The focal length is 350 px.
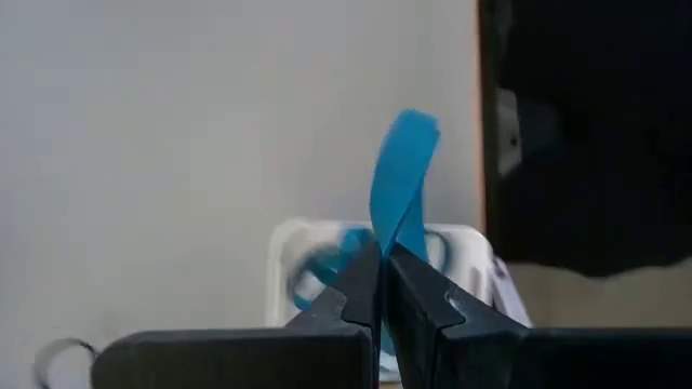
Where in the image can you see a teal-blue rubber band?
[402,172]

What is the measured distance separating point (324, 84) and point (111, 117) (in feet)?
0.747

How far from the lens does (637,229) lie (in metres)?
0.562

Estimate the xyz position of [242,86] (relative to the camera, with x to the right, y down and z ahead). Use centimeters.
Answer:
(-11.6, -12.1, 38.0)

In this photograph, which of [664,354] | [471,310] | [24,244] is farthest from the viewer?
[24,244]

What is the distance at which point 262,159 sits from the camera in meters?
0.382

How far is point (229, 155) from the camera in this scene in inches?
14.89

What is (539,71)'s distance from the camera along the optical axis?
462 mm

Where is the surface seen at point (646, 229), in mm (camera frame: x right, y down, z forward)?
(481, 51, 562)

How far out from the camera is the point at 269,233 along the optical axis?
0.382m

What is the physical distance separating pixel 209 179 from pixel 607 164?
55.6 centimetres

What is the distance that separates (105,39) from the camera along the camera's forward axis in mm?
364

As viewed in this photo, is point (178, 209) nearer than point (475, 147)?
Yes

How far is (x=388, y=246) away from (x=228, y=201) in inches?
12.34

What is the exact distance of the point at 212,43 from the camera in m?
0.377

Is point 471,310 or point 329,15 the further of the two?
point 329,15

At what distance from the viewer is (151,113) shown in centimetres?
37.0

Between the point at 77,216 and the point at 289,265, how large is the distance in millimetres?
225
